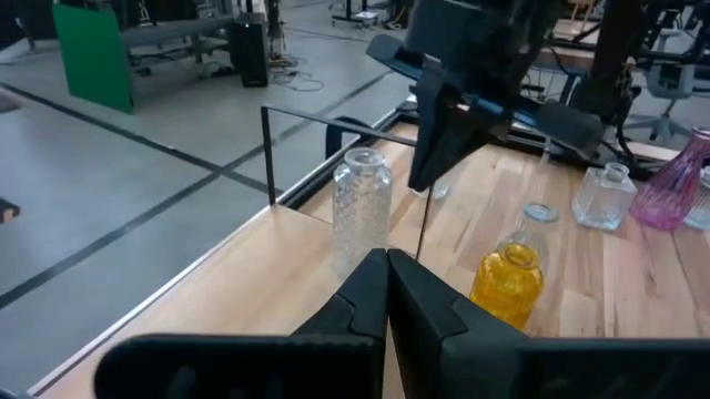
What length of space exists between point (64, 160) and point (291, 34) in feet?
11.688

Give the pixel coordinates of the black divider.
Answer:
[423, 226]

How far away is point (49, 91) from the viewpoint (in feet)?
10.296

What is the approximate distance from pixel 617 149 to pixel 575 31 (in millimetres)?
1235

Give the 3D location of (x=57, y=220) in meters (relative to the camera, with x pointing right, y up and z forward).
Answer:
(-1.503, -0.087, 1.781)

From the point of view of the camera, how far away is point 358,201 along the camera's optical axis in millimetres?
326

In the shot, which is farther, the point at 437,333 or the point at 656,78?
the point at 656,78

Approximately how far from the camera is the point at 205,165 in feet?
7.367

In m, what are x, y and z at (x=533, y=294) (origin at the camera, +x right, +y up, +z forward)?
(0.163, -0.085, 0.332)

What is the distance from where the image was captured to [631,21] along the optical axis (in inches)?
18.68

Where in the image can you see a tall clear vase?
(363, 211)

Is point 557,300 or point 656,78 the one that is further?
point 656,78

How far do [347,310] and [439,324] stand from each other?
0.055 feet

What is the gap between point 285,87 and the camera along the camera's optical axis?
135.11 inches

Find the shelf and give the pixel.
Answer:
(322, 120)

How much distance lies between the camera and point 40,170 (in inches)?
84.16

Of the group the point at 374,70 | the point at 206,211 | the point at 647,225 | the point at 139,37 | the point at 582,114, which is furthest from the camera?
the point at 374,70

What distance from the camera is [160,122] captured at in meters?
2.721

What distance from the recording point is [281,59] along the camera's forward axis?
4059mm

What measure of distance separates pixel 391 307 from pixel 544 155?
0.698 metres
